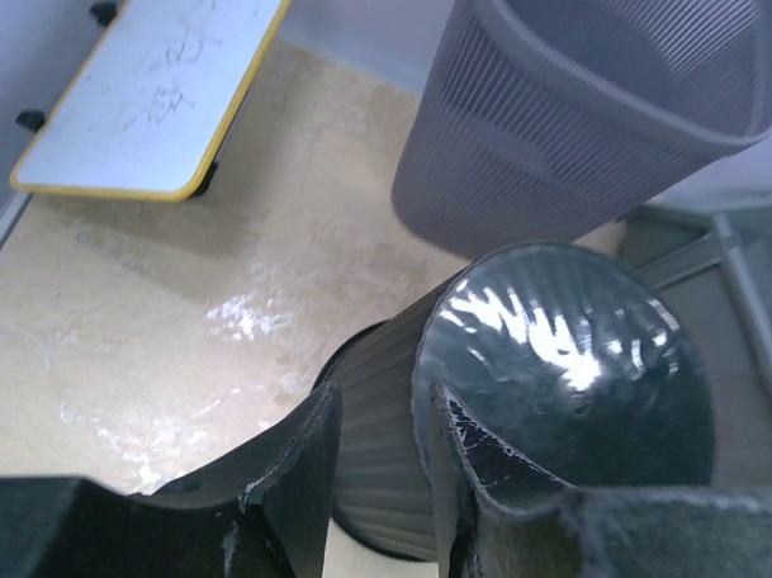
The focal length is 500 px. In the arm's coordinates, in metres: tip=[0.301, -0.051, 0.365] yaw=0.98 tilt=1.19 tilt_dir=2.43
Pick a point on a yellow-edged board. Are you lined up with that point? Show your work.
Yellow-edged board: at (154, 89)
Where the gripper would land, going straight down: (291, 452)
Error right in the image ≈ -0.150 m
Error up in the image ≈ 0.298 m
Image right, in the arm's axes = (cos(yaw), sin(yaw)) = (cos(0.98), sin(0.98)) = (0.557, 0.830)
Image up, in the arm's axes = (-sin(yaw), cos(yaw)) = (-0.830, 0.557)
Move = error right · image right + error up · image up = -0.150 · (0.557, 0.830) + 0.298 · (-0.830, 0.557) = (-0.331, 0.041) m
New position = tip + move = (0.301, -0.051) + (-0.331, 0.041) = (-0.030, -0.010) m
Distance to move = √((-0.331)² + 0.041²) = 0.334 m
Lined up (within 0.02 m)? 0.334 ≥ 0.02, so no
